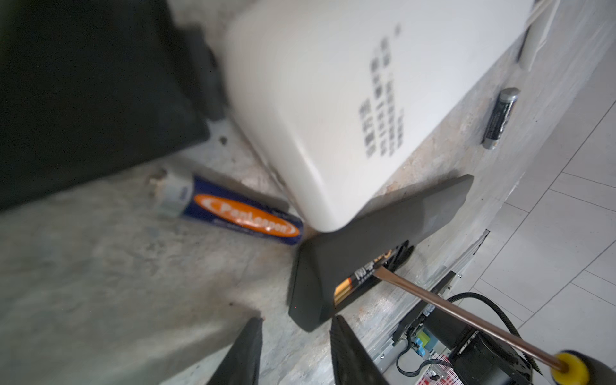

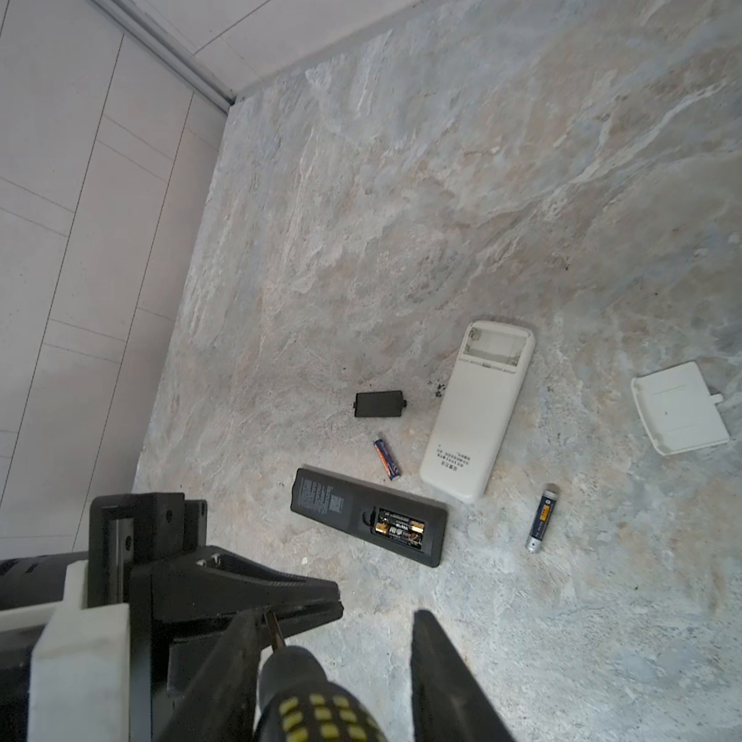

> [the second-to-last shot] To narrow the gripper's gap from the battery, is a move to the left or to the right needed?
right
